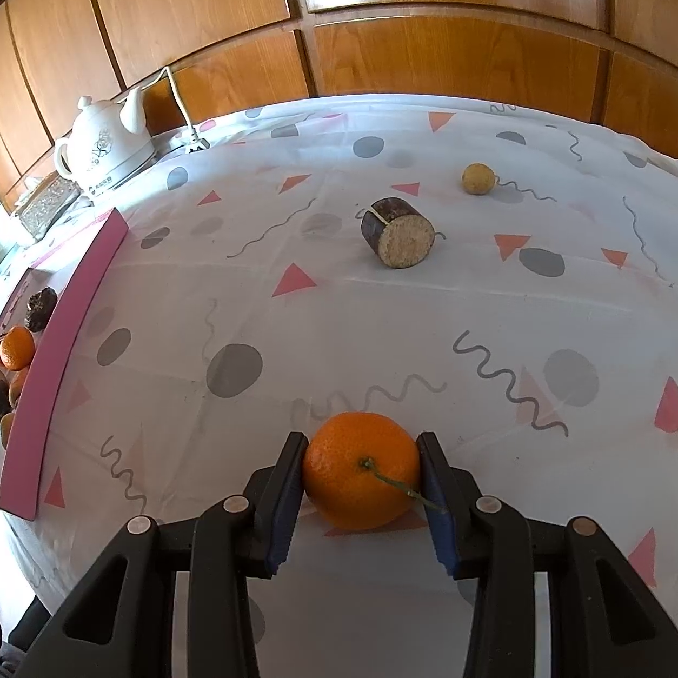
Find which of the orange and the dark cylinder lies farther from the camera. Between the orange and the dark cylinder, the object deeper in the scene is the dark cylinder.
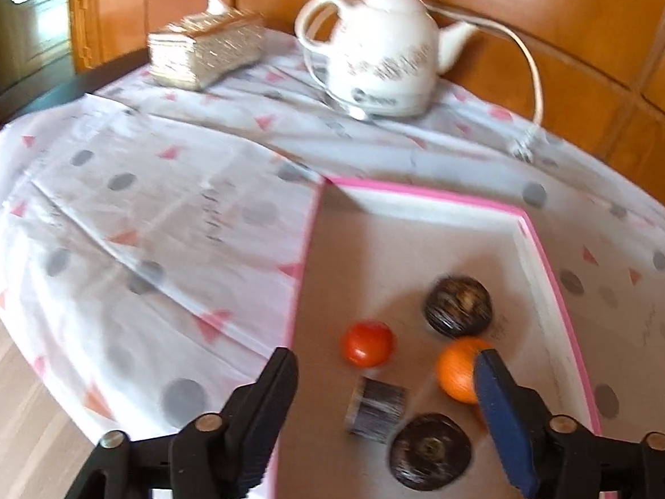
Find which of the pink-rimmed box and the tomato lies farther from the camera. Between the pink-rimmed box and the tomato, the object deeper in the scene is the pink-rimmed box.
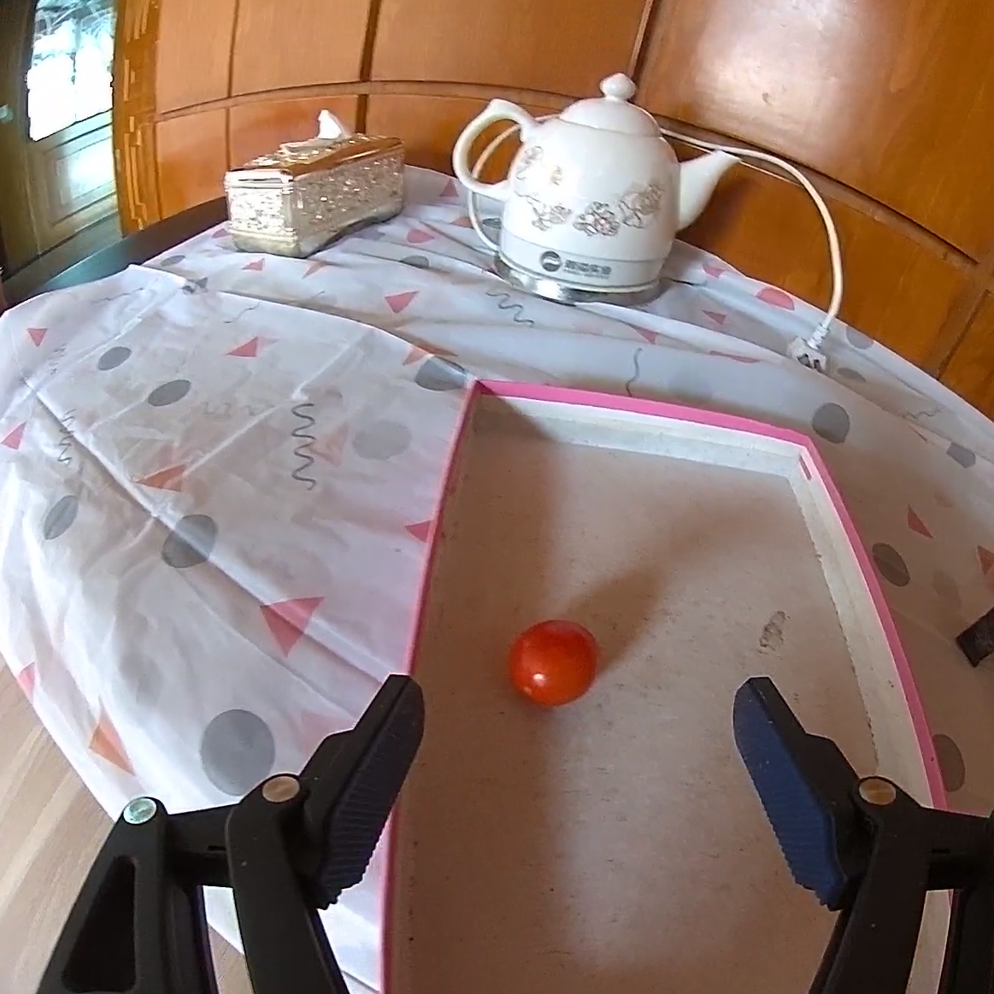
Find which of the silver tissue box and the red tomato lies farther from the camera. Between the silver tissue box and the red tomato, the object deeper in the scene is the silver tissue box.
